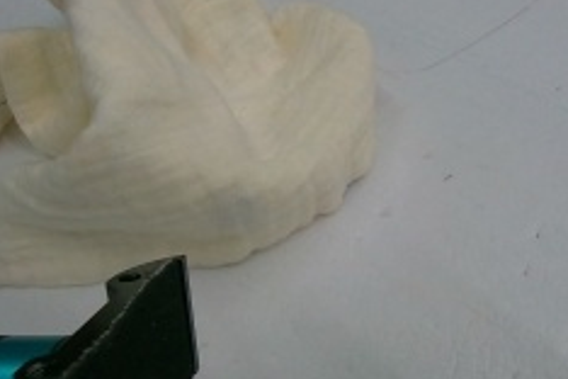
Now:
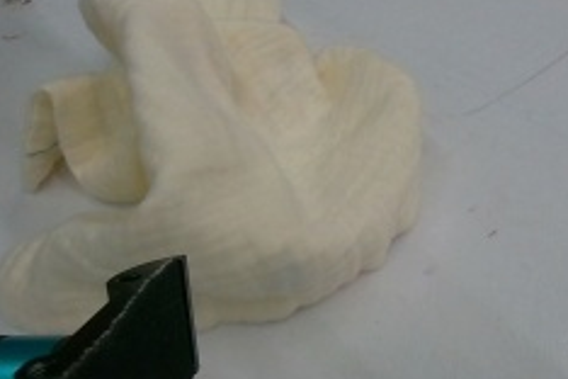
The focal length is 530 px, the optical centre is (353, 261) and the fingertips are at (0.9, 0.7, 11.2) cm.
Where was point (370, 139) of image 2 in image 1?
[323, 86]
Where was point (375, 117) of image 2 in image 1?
[327, 64]
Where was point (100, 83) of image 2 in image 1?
[47, 38]
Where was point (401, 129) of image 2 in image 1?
[353, 74]
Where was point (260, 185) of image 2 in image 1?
[210, 122]
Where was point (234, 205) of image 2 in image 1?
[181, 138]
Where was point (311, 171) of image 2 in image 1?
[265, 117]
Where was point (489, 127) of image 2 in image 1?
[444, 80]
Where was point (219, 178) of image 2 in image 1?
[165, 111]
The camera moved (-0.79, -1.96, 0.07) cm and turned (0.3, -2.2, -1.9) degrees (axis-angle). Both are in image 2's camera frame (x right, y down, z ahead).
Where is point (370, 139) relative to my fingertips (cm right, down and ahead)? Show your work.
Same point in image 1: (323, 86)
Lens distortion: small
Without the rotation = (323, 86) rotated by (-0.3, 2.2, 1.9) degrees = (349, 89)
Disparity in y = 89 − 139 = -50 px
Pixels from centre = 89 − 261 = -172 px
Depth = (focal length × move down − pixels from centre × move ahead) ÷ disparity = (530 × (-1.96) − (-172) × 0.07) ÷ (-50) = (-1038.8 − (-12.04)) ÷ (-50) = -1026.76 ÷ (-50) = 20.5 cm
Right of the camera = (x − centre x) × depth ÷ focal length = (370 − 353) × 20.5 ÷ 530 = 0.7 cm
Down from the camera = (y − centre y) × depth ÷ focal length = (139 − 261) × 20.5 ÷ 530 = -4.7 cm
Offset = (right, down, depth) − fingertips = (0.7, -4.7, 20.5) − (0.9, 0.7, 11.2) = (-0.2, -5.4, 9.3) cm
Would closing now pinch that exact spot? no
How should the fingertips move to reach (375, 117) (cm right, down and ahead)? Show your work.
Same point in image 1: (327, 64)
Lens distortion: small
Without the rotation = (327, 64) rotated by (-0.3, 2.2, 1.9) degrees = (354, 67)
Disparity in y = 67 − 117 = -50 px
Pixels from centre = 67 − 261 = -194 px
Depth = (focal length × move down − pixels from centre × move ahead) ÷ disparity = (530 × (-1.96) − (-194) × 0.07) ÷ (-50) = (-1038.8 − (-13.58)) ÷ (-50) = -1025.22 ÷ (-50) = 20.5 cm
Right of the camera = (x − centre x) × depth ÷ focal length = (375 − 353) × 20.5 ÷ 530 = 0.9 cm
Down from the camera = (y − centre y) × depth ÷ focal length = (117 − 261) × 20.5 ÷ 530 = -5.6 cm
Offset = (right, down, depth) − fingertips = (0.9, -5.6, 20.5) − (0.9, 0.7, 11.2) = (0.0, -6.3, 9.3) cm
Would closing now pinch that exact spot? no
